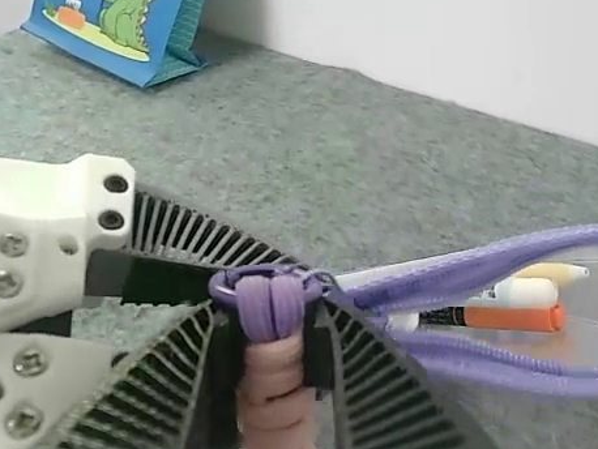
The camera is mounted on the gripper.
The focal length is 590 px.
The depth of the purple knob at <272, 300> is 4.7 in.
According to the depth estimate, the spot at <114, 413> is 3.6 in from the camera.
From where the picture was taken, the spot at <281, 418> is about 4.9 in away.
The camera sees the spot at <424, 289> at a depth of 5.2 in.
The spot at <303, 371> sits 4.7 in from the camera.
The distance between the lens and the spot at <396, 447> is 3.2 in.
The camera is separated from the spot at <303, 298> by 4.7 in.
